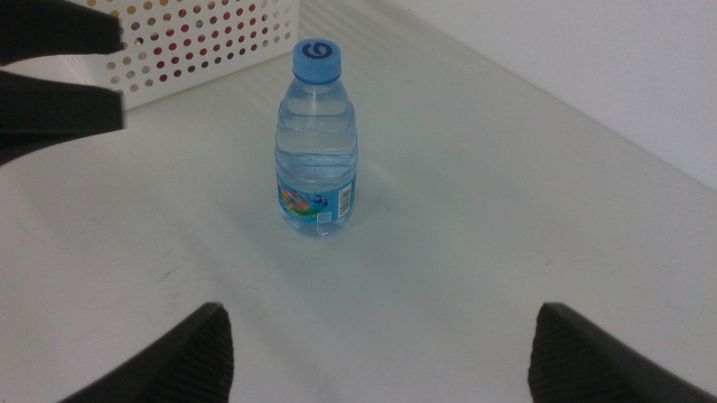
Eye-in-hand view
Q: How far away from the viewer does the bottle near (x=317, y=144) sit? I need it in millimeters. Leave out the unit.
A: 354
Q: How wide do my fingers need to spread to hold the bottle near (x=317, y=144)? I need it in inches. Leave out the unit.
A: 2.3
